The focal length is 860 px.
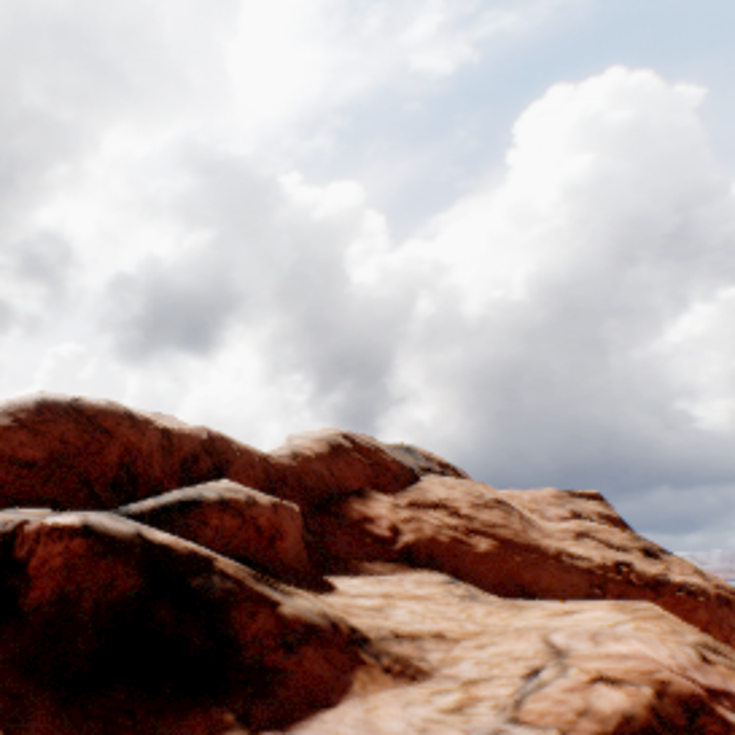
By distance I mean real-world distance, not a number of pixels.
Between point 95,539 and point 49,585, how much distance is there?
146cm

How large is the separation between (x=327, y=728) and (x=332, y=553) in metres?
11.9

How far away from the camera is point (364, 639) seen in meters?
20.9

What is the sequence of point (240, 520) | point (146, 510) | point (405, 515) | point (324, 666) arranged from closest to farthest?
point (324, 666) < point (146, 510) < point (240, 520) < point (405, 515)

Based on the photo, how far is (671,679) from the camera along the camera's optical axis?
19.0m

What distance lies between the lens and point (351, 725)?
1769 cm

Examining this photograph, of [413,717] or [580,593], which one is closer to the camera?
[413,717]

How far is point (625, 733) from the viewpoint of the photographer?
1772 cm

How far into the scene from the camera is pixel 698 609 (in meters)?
33.2

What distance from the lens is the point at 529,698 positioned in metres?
18.9

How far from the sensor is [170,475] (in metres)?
27.2

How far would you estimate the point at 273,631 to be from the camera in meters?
19.8

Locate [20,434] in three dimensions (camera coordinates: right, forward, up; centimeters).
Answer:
(-1051, 2440, -217)

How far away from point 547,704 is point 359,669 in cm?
398

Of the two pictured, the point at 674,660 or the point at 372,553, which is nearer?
the point at 674,660

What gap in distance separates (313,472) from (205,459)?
5095 mm

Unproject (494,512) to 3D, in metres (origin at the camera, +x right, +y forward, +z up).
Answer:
(4.48, 34.97, -5.83)

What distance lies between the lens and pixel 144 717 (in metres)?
16.6

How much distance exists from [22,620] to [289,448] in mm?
16019

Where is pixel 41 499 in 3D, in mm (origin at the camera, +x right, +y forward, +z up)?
(-9729, 24151, -4084)

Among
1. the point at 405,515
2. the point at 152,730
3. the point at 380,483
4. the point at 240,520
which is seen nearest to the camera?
the point at 152,730

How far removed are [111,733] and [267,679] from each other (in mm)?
3844
